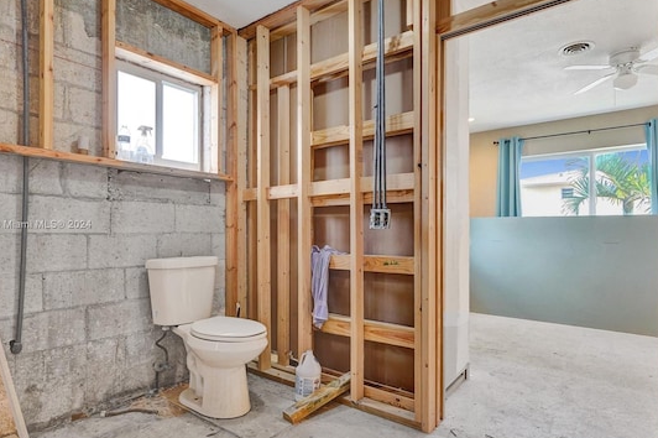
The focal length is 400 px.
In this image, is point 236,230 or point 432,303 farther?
point 236,230

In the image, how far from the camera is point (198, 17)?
2668 mm

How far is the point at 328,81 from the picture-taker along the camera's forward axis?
2569 mm

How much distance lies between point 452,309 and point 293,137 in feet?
5.09

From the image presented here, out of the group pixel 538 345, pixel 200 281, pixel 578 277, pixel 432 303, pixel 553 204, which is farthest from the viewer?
pixel 553 204

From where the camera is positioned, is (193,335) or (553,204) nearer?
(193,335)

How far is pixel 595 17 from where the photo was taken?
9.05ft

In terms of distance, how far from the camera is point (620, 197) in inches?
187

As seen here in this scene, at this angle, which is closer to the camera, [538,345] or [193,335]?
[193,335]

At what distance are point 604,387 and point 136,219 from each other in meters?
3.12

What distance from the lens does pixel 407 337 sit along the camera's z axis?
7.07ft

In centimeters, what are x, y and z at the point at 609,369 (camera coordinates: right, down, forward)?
(207, 111, 291)

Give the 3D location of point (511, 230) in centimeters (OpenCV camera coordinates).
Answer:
(219, 14, 476)

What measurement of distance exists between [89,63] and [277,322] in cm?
194

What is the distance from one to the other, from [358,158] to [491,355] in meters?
2.11

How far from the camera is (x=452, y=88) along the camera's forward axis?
7.99 feet

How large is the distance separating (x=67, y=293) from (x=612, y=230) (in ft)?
15.7

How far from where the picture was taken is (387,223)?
206cm

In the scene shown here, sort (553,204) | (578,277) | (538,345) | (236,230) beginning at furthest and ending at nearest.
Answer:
(553,204) → (578,277) → (538,345) → (236,230)

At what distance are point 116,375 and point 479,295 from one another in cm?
407

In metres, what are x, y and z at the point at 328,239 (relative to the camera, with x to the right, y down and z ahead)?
(0.00, 0.13, 2.58)

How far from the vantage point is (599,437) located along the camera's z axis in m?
1.93

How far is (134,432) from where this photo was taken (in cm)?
193
